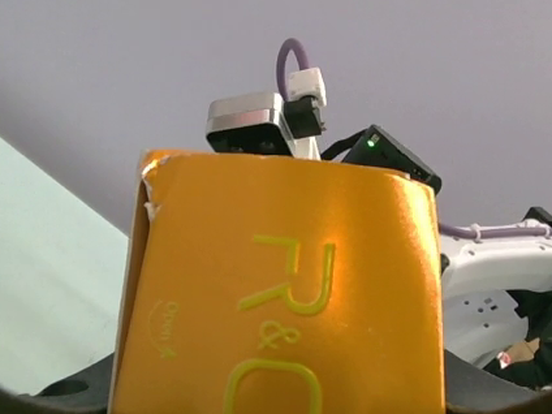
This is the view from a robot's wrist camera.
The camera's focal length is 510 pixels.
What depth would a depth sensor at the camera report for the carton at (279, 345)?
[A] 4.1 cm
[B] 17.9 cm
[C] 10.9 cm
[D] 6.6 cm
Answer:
[D] 6.6 cm
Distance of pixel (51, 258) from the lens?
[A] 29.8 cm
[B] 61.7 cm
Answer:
[B] 61.7 cm
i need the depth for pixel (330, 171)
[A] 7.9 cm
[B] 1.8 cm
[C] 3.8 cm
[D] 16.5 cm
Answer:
[A] 7.9 cm
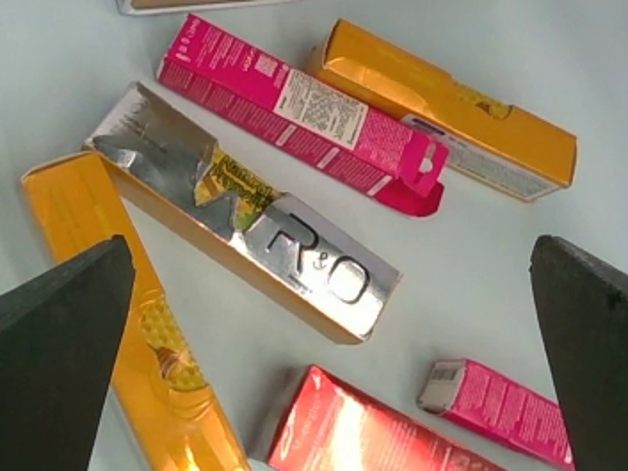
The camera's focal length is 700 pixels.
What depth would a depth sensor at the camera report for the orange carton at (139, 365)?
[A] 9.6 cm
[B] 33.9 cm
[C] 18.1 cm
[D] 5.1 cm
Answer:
[B] 33.9 cm
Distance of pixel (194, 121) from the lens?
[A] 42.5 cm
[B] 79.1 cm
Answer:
[A] 42.5 cm
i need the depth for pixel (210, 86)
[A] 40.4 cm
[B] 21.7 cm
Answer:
[A] 40.4 cm
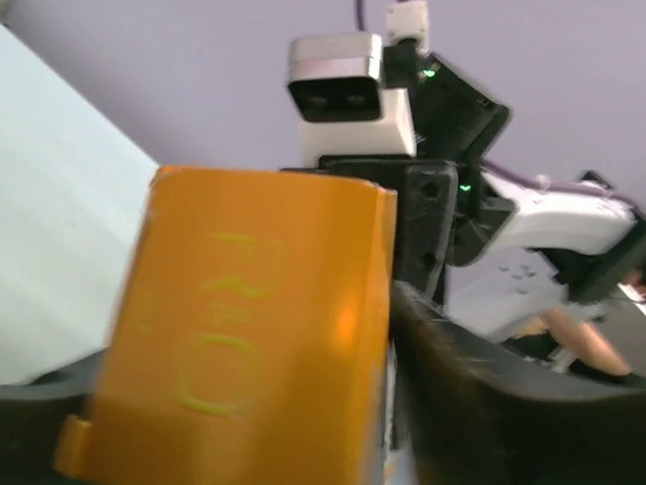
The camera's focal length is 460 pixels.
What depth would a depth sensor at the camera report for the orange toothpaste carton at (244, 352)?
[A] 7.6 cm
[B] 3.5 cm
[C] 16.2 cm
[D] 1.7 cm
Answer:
[A] 7.6 cm
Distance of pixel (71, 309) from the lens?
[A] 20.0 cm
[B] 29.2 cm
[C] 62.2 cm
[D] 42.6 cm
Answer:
[D] 42.6 cm
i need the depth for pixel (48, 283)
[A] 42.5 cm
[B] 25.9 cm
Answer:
[A] 42.5 cm
